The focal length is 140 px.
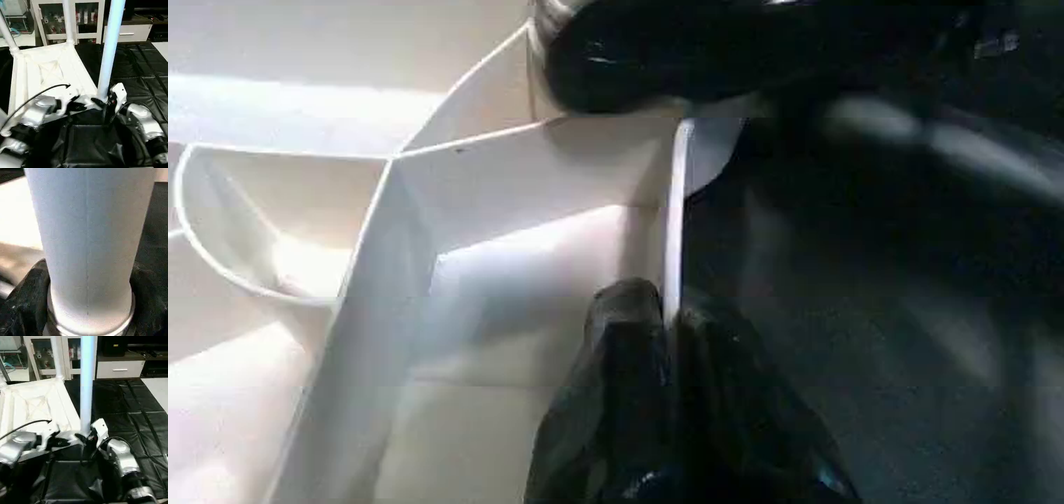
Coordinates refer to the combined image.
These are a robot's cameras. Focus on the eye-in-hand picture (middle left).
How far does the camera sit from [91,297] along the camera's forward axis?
6.5 cm

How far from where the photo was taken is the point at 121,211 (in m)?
0.05

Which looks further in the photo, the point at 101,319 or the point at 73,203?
the point at 101,319

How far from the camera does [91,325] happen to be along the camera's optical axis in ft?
0.24

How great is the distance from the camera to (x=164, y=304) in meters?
0.06

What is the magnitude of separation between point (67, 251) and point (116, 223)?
0.02 metres

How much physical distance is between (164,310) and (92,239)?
0.05 metres

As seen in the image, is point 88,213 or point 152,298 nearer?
point 88,213

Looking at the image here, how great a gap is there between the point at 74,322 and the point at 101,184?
6.7 cm

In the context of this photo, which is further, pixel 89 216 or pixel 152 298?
pixel 152 298

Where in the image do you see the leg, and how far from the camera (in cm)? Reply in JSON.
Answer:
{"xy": [88, 227], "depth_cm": 4.7}

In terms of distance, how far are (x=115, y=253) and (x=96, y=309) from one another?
0.108ft

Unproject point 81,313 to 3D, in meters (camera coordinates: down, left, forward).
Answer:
(0.032, 0.002, 0.071)

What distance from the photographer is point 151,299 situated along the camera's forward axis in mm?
69

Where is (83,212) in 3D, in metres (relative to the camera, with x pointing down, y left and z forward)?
(-0.013, 0.000, 0.045)

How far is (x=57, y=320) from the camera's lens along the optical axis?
0.249ft

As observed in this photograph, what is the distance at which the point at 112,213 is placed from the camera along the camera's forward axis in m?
0.05

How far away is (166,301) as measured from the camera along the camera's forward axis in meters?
0.06
